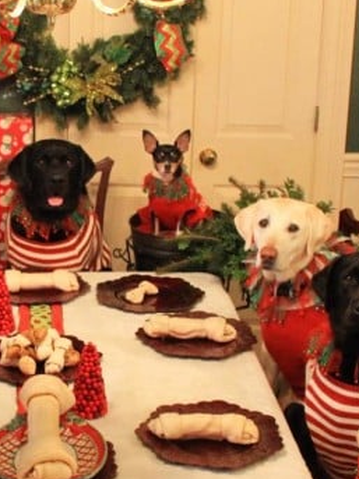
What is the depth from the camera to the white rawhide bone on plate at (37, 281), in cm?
328.3
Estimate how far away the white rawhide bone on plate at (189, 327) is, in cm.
290.2
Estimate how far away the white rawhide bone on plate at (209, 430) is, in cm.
235.5
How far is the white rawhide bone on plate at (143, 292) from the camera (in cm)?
321.1
